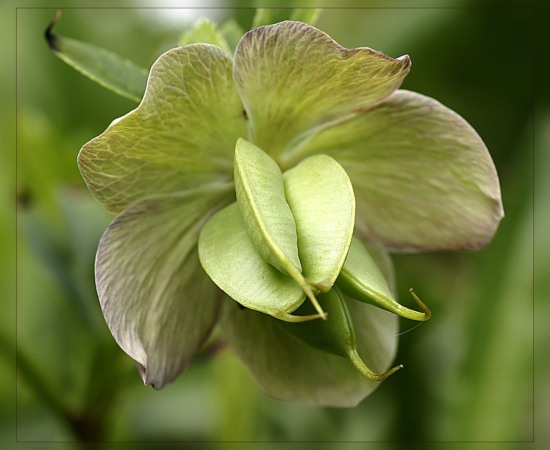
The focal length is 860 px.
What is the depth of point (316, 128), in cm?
12.6
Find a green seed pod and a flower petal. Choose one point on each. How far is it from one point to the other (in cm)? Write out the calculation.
Green seed pod: at (334, 332), depth ≈ 10.9 cm
Flower petal: at (415, 175), depth ≈ 12.7 cm
Offset across the image ≈ 2.5 cm
Depth offset = 12.7 - 10.9 = 1.8 cm
Distance = √(offset across the image² + depth offset²) = √(2.5² + 1.8²) = 3.1 cm
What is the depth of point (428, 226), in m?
0.130
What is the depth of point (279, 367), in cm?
13.1
